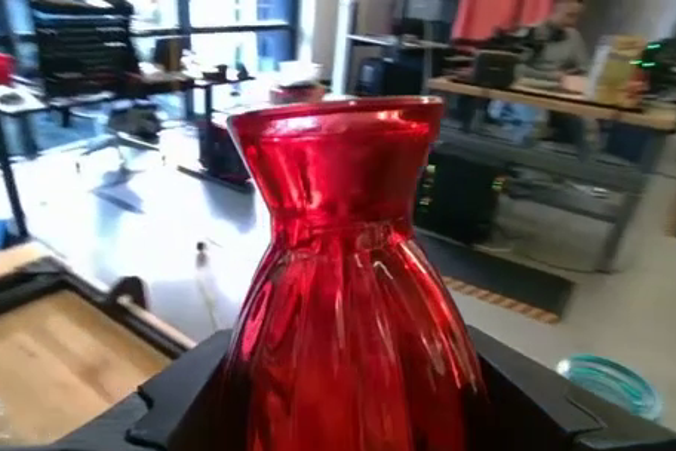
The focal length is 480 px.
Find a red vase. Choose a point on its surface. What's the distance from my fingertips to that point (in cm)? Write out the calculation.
Where the fingertips would meet: pixel (342, 347), depth ≈ 10.9 cm
Red vase: pixel (353, 398), depth ≈ 7.5 cm
Forward = object depth − fingertip depth = 7.5 − 10.9 = -3.4 cm
Right of the fingertips ≈ -0.2 cm
Down from the fingertips ≈ 0.2 cm
Straight-line distance = √(forward² + right² + down²) = √((-3.4)² + (-0.2)² + 0.2²) = 3.4 cm
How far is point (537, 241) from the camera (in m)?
2.922
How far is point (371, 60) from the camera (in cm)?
466.6
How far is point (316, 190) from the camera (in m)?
0.077
